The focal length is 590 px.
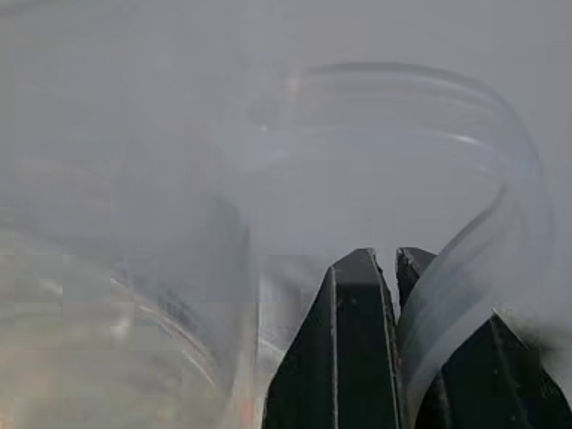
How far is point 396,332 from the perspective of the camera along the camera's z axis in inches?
2.58

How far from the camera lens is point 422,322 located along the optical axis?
0.063 meters

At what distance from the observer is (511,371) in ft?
0.224

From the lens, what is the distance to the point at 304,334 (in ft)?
0.236

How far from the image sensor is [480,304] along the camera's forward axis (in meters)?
0.059

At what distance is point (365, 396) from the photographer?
2.57 inches

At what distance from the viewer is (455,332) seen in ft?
0.213

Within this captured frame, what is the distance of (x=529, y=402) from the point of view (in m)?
0.066
